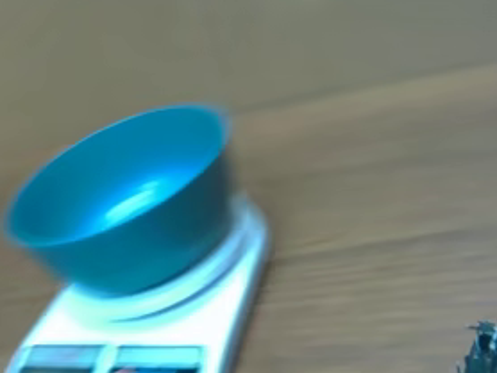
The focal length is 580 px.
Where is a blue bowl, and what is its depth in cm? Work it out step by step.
Position in the image: (127, 231)
Edges: (35, 254), (227, 158)
Size in the image = √((227 − 35)² + (254 − 158)²) = 215 px
True size ≈ 13.1 cm
Depth = focal length × true size / size in the image = 580 × 13.1 / 215 = 35.3 cm
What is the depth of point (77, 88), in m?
0.758
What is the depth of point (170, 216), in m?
0.340
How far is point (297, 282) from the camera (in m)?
0.386
